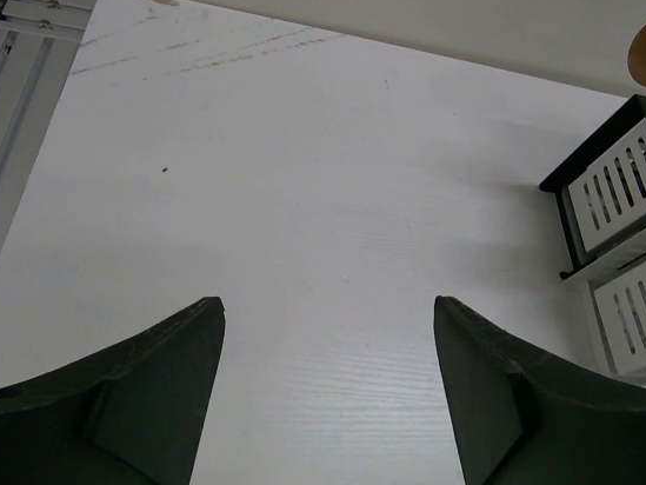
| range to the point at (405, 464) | 312 mm |
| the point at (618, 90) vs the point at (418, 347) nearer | the point at (418, 347) |
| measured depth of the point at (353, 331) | 351 mm |
